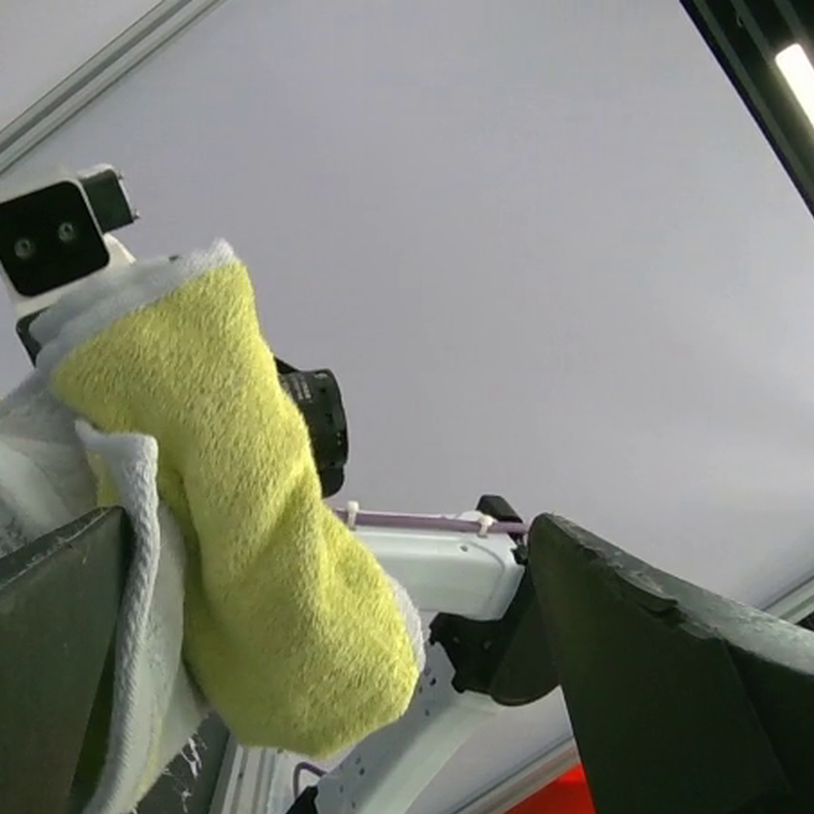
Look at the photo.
Whether the towel at (x=263, y=539) is to the gripper's right. No.
Please estimate how far the towel at (x=263, y=539) lies ahead of the gripper tips along its pointing axis. Measure in mm. Digits only. 10
